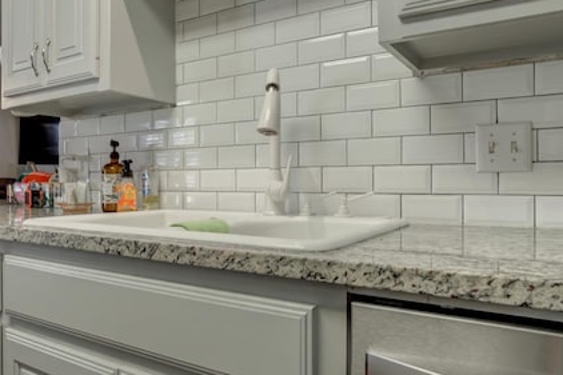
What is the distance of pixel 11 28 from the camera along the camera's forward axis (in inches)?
66.2

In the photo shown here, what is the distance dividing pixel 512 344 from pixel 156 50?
4.71ft

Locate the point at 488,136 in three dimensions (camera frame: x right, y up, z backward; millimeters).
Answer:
(492, 122, -1160)

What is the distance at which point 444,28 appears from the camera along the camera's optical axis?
36.4 inches

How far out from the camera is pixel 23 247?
3.54ft

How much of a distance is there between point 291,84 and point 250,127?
196mm

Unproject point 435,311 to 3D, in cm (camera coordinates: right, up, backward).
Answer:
(19, -16, -61)

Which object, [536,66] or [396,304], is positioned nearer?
[396,304]

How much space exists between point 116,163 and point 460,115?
1129mm

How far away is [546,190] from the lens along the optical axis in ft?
3.65

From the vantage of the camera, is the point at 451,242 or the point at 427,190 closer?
the point at 451,242

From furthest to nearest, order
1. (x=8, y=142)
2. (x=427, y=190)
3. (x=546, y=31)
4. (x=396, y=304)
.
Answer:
(x=8, y=142) > (x=427, y=190) > (x=546, y=31) > (x=396, y=304)

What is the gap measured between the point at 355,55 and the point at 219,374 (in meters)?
0.93

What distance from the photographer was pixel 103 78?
145cm

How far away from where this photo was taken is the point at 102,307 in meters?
0.91

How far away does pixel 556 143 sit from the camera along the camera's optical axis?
1.10 metres

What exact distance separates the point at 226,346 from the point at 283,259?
0.61 ft

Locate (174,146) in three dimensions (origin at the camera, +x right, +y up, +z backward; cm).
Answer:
(-40, 15, -169)

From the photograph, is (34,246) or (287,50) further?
(287,50)

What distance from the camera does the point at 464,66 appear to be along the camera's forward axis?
3.87 feet

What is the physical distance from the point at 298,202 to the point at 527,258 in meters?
0.79

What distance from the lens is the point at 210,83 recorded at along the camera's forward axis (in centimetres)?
160

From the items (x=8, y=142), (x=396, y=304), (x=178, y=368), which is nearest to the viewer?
(x=396, y=304)
